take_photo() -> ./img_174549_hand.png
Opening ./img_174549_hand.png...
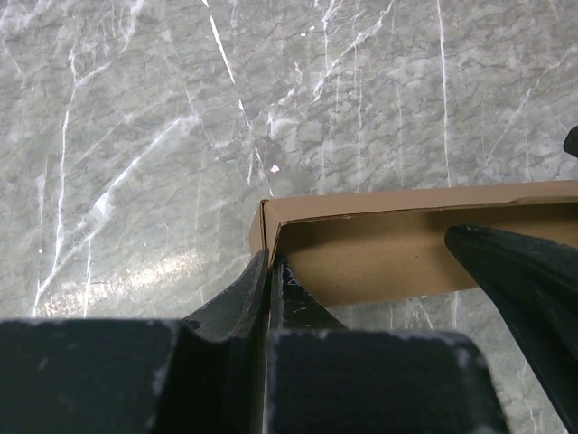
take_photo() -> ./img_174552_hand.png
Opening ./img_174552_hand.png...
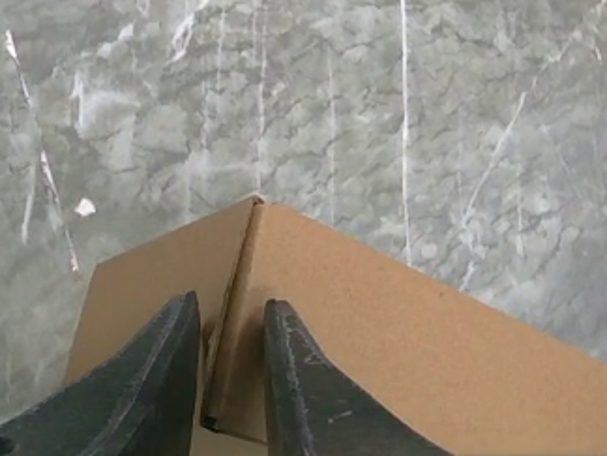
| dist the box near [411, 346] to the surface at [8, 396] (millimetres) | 116 |
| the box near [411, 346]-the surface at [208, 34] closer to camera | box near [411, 346] |
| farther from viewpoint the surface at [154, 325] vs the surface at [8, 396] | surface at [8, 396] |
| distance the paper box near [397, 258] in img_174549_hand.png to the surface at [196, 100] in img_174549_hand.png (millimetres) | 188 |
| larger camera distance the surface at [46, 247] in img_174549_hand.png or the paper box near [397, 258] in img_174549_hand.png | surface at [46, 247] in img_174549_hand.png |
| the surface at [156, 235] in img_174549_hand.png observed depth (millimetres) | 239 |
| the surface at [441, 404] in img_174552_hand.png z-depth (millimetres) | 176 |
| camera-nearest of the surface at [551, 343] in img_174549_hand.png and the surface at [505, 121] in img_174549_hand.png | surface at [551, 343] in img_174549_hand.png |
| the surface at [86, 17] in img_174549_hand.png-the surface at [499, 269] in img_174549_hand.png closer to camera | surface at [499, 269] in img_174549_hand.png |
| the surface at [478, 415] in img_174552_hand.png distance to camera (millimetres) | 183 |
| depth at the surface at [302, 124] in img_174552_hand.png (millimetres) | 291 |
